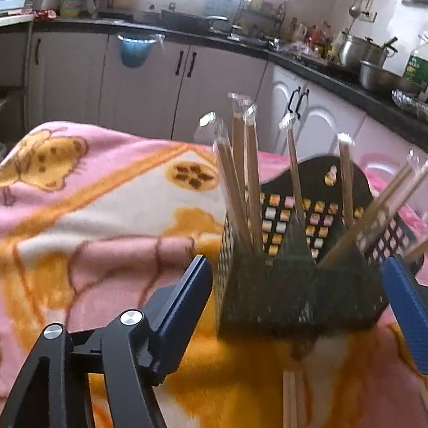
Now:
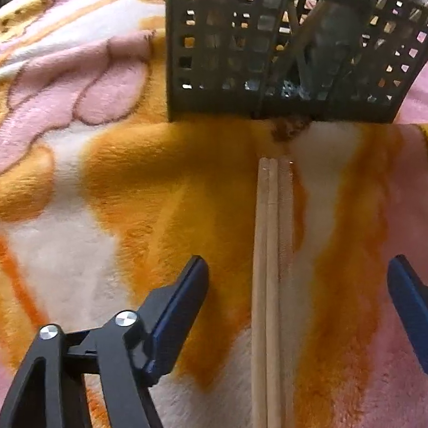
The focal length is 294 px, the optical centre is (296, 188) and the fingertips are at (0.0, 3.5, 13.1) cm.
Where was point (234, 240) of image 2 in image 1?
[271, 423]
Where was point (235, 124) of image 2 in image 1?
[266, 346]
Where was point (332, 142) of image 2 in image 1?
[329, 354]
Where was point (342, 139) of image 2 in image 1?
[336, 352]
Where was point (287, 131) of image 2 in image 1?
[301, 352]
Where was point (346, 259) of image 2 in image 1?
out of view
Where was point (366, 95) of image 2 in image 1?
[356, 314]
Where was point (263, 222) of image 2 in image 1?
[288, 412]
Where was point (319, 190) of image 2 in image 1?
[320, 387]
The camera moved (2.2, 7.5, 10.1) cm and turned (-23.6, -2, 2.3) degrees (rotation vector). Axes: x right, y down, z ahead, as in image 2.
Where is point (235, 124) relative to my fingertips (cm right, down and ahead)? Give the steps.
Same point in image 1: (266, 346)
Lens distortion: too large to triangulate
Estimated depth ≈ 17.3 cm
Right of the camera ≈ -3.7 cm
Down from the camera ≈ -3.9 cm
From the fingertips = (right, down, depth) − fingertips = (-3.7, -3.9, 17.3) − (0.0, 3.5, 13.1) = (-3.7, -7.4, 4.2) cm
If I closed now, would that point be between the fingertips? no
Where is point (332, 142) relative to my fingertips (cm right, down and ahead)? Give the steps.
Same point in image 1: (329, 354)
Lens distortion: too large to triangulate
Estimated depth ≈ 18.7 cm
Right of the camera = (x − centre x) × depth / focal length = (332 − 296) × 18.7 / 294 = 2.3 cm
Down from the camera = (y − centre y) × depth / focal length = (142 − 188) × 18.7 / 294 = -2.9 cm
From the fingertips = (right, down, depth) − fingertips = (2.3, -2.9, 18.7) − (0.0, 3.5, 13.1) = (2.3, -6.4, 5.6) cm
If I closed now, would that point be between the fingertips? no
